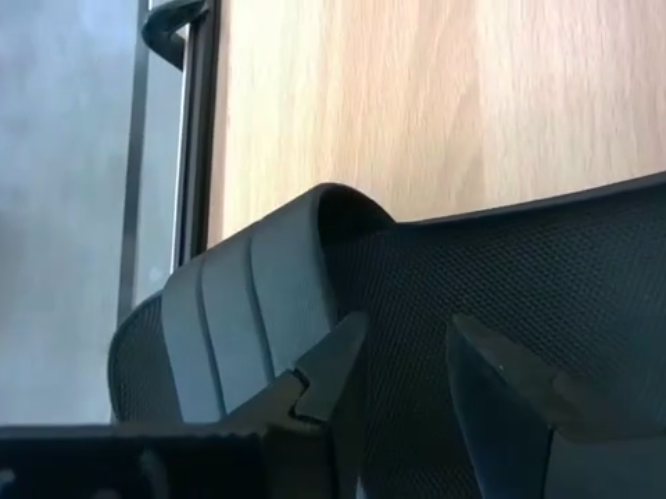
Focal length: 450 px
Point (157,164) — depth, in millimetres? around 1723 millimetres
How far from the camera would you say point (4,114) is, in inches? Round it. around 88 inches
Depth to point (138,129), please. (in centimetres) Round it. around 179 centimetres
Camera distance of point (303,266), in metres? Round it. around 0.14 metres
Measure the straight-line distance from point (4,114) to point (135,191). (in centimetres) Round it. around 101 centimetres
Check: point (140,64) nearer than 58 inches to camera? no
